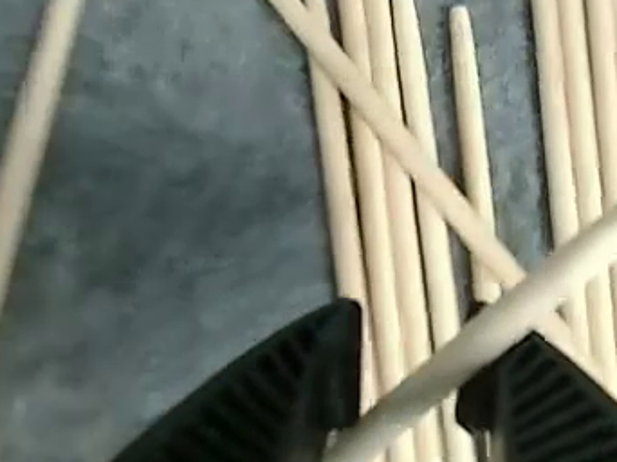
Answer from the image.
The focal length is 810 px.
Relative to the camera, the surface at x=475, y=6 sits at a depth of 0.18 m.
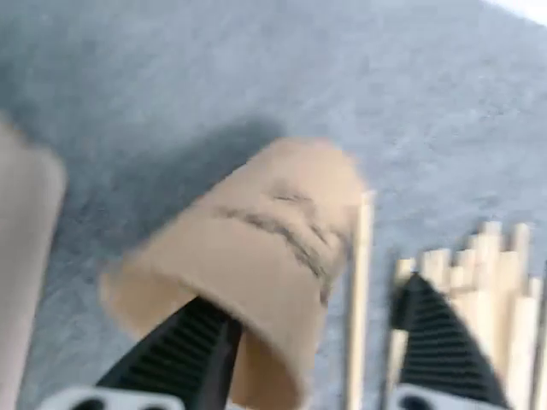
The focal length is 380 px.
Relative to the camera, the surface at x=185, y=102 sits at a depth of 0.20 m.
